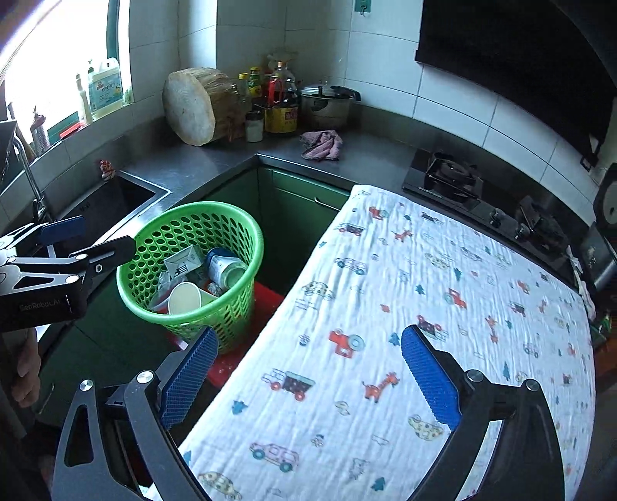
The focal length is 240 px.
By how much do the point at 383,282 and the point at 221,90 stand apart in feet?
2.188

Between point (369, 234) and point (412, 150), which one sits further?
point (412, 150)

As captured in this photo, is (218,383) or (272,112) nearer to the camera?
(218,383)

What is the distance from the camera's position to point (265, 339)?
280mm

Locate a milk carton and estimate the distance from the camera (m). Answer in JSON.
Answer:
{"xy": [184, 262], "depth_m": 0.388}

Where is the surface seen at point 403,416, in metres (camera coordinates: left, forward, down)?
(-0.111, 0.216, 0.178)

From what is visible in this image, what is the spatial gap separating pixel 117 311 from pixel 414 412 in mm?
595

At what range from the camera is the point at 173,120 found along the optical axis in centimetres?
69.4

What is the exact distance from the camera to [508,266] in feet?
1.280

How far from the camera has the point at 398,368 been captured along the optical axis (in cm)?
25.8

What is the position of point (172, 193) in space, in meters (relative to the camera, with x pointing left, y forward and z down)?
(0.337, 0.508, -0.173)

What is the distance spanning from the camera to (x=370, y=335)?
11.34 inches

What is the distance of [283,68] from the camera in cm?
60.4

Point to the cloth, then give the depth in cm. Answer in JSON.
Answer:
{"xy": [444, 308], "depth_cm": 31.7}

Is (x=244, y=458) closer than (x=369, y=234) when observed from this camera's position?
Yes

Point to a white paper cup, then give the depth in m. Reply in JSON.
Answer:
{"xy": [185, 299], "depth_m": 0.331}

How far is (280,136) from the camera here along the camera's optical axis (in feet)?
2.551

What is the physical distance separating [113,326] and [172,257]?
0.863 ft

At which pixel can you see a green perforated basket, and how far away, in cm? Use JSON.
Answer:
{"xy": [231, 227], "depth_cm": 44.8}

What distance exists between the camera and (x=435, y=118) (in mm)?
738

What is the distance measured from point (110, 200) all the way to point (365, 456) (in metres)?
0.954
